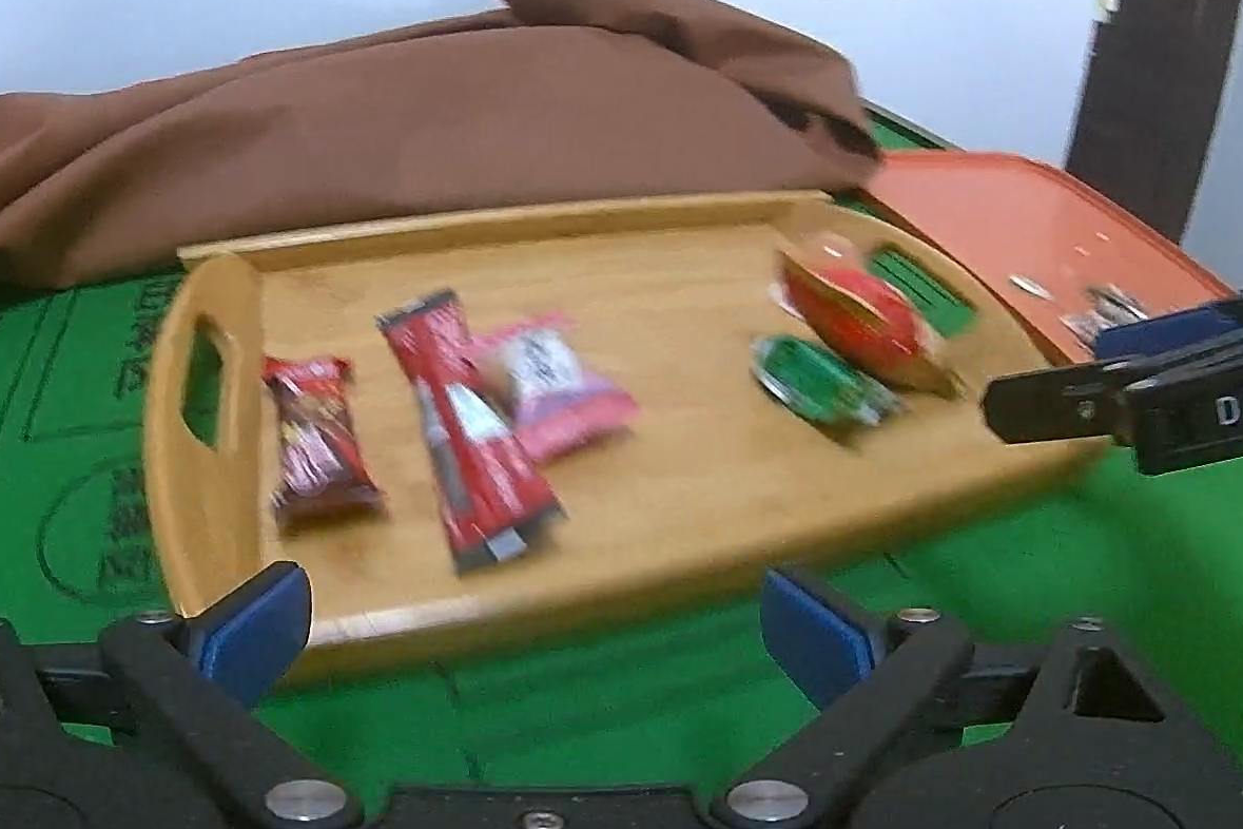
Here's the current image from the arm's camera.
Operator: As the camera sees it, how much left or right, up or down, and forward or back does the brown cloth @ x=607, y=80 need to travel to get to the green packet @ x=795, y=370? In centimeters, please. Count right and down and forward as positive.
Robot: [5.3, 21.0, -23.4]
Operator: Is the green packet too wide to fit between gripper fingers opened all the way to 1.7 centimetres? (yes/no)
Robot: yes
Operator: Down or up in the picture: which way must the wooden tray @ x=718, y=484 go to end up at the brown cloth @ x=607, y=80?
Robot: up
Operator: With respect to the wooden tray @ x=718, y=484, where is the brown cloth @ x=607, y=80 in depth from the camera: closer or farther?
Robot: farther
